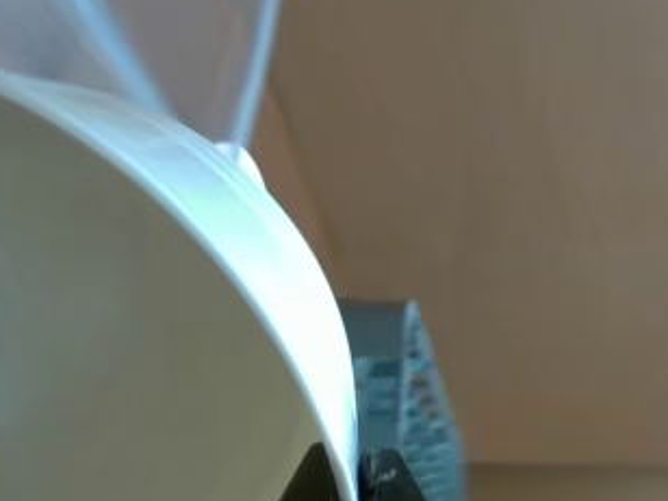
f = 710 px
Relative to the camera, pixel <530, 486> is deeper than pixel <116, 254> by 45.3 in.
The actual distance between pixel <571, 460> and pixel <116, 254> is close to 50.1 in.
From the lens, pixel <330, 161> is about 28.0 in away.
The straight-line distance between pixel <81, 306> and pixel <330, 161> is 23.6 in.
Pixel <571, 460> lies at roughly 49.0 in from the camera.
